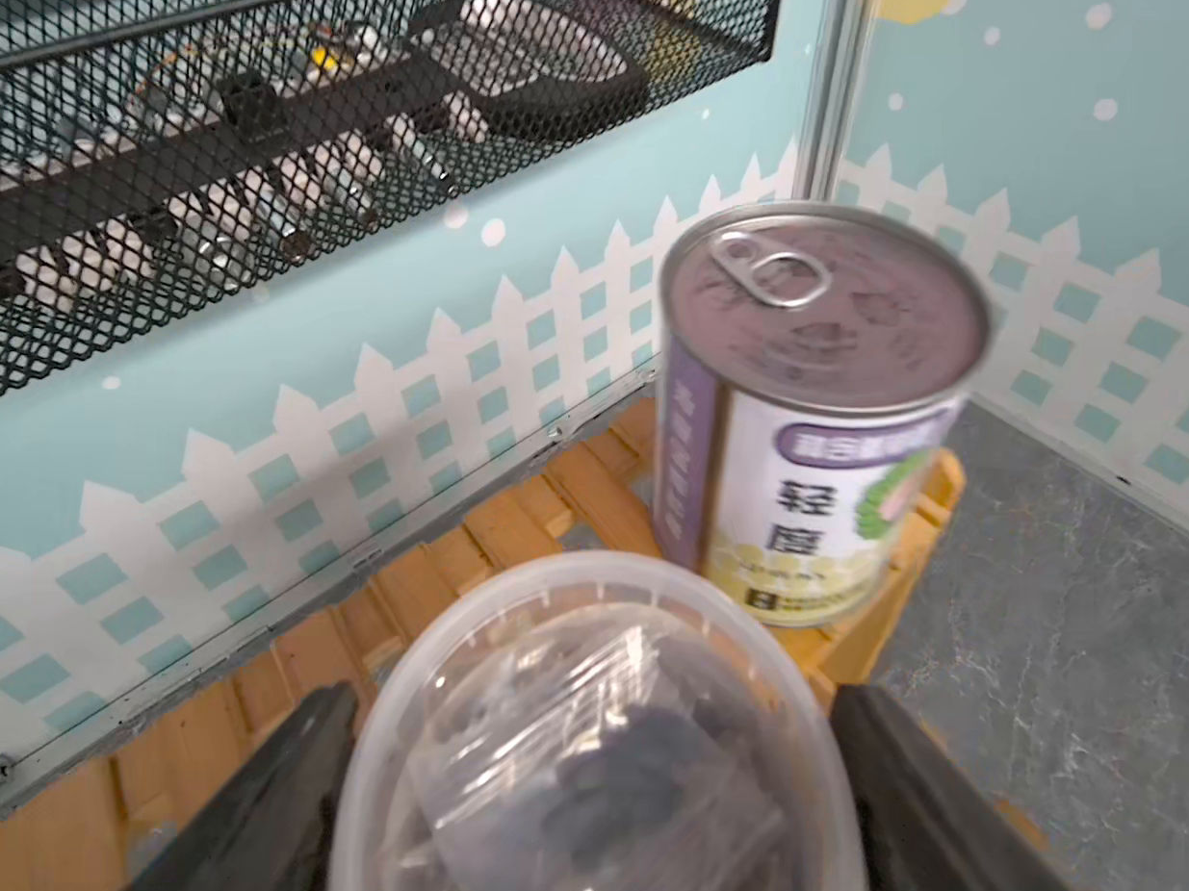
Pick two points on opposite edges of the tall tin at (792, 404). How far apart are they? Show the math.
Actual span: about 6.3 cm
Edge pixels: (665, 344), (927, 468)
Span in the image = sqrt((927 - 665)^2 + (468 - 344)^2) = 290 px
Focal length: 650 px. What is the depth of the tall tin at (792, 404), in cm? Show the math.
Distance = focal length * actual span / span in the image = 650 * 6.3 / 290 = 14.1 cm
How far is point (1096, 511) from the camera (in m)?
0.527
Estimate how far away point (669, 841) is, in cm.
7.9
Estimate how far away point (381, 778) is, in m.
0.082
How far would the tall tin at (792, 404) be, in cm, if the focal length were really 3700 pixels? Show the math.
Distance = focal length * actual span / span in the image = 3700 * 6.3 / 290 = 80.4 cm
